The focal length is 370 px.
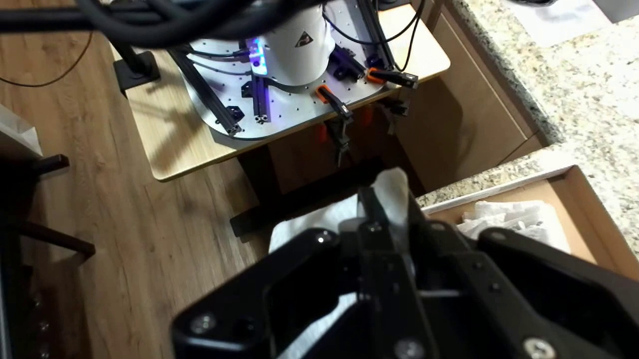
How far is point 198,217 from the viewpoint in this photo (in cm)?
157.6

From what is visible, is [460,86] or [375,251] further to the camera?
[460,86]

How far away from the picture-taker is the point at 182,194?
1.614 meters

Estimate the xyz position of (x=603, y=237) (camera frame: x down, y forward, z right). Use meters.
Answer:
(0.097, 0.625, 0.480)

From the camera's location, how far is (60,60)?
6.154 feet

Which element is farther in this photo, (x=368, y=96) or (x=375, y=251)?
(x=368, y=96)

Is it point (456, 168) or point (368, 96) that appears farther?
point (456, 168)

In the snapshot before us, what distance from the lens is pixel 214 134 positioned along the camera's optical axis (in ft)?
2.354

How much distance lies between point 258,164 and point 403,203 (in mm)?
845

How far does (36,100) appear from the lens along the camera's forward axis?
70.18 inches

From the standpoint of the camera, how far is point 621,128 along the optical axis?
701 millimetres

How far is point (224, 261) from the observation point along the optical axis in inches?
59.26

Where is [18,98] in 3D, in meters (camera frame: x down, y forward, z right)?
(-0.396, 1.784, -1.475)

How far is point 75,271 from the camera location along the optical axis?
1.486 m

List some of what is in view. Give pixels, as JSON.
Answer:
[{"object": "cloth", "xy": [300, 230]}]

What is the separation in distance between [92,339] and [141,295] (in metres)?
0.225

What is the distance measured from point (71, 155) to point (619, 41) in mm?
1992

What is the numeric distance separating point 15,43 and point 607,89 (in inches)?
99.44
